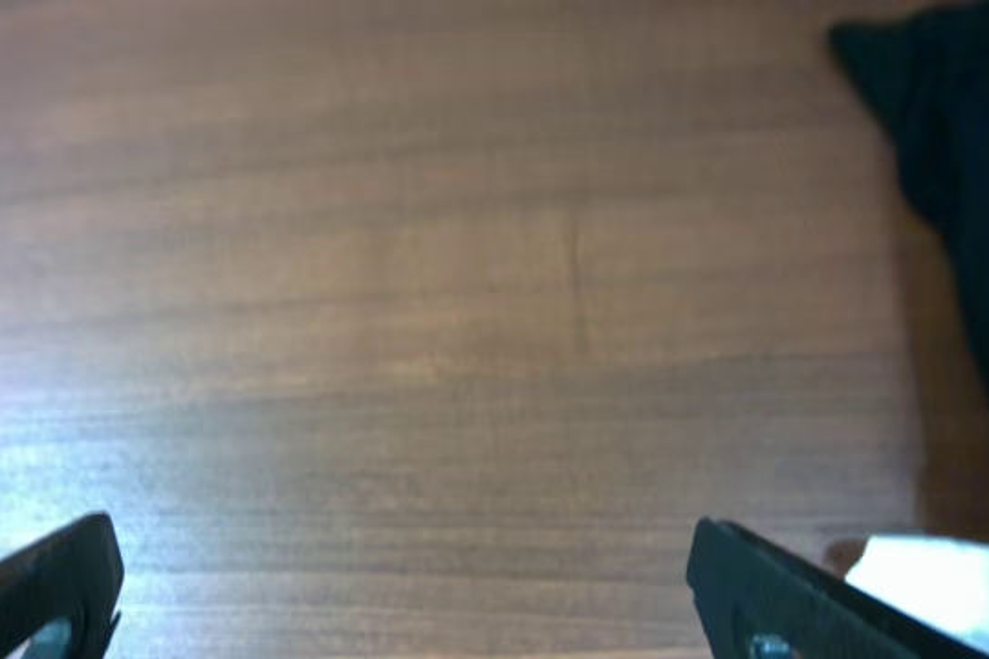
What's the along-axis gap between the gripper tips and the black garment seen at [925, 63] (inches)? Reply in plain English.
The gripper's remaining advance to be level with the black garment seen at [925, 63] is 12 inches.
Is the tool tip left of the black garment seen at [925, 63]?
yes
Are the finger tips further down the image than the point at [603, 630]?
No.
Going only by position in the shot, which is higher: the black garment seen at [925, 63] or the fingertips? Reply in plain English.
The black garment seen at [925, 63] is higher in the shot.
